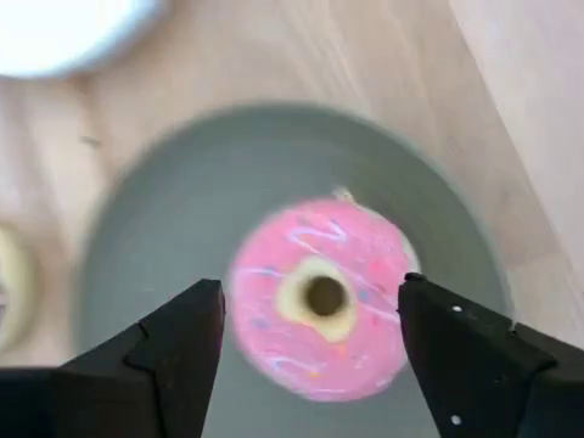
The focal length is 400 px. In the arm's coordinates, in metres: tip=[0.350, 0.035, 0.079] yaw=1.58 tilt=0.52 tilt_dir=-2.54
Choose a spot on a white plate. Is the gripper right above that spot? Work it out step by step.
White plate: pixel (23, 38)
Going straight down, the gripper lands at: (336, 277)
Offset right in the image: about -0.176 m
Offset up in the image: about 0.129 m
Image right, in the arm's axes = (cos(yaw), sin(yaw)) = (cos(1.58), sin(1.58)) = (-0.009, 1.000)
Image up, in the arm's axes = (-sin(yaw), cos(yaw)) = (-1.000, -0.009)
Move = offset right * image right + offset up * image up = -0.176 * (-0.009, 1.000) + 0.129 * (-1.000, -0.009) = (-0.127, -0.177) m
Goal = tip + move = (0.350, 0.035) + (-0.127, -0.177) = (0.223, -0.142) m
Distance to move = sqrt((-0.127)^2 + (-0.177)^2) = 0.218 m
Lined up (within 0.02 m)? 0.218 >= 0.02, so no
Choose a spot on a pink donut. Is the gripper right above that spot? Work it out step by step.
Pink donut: pixel (329, 231)
Going straight down, the gripper lands at: (336, 277)
Offset right in the image: about -0.003 m
Offset up in the image: about 0.017 m
Image right, in the arm's axes = (cos(yaw), sin(yaw)) = (cos(1.58), sin(1.58)) = (-0.009, 1.000)
Image up, in the arm's axes = (-sin(yaw), cos(yaw)) = (-1.000, -0.009)
Move = offset right * image right + offset up * image up = -0.003 * (-0.009, 1.000) + 0.017 * (-1.000, -0.009) = (-0.017, -0.003) m
Goal = tip + move = (0.350, 0.035) + (-0.017, -0.003) = (0.333, 0.032) m
Distance to move = sqrt((-0.017)^2 + (-0.003)^2) = 0.017 m
Lined up (within 0.02 m)? 0.017 < 0.02, so yes
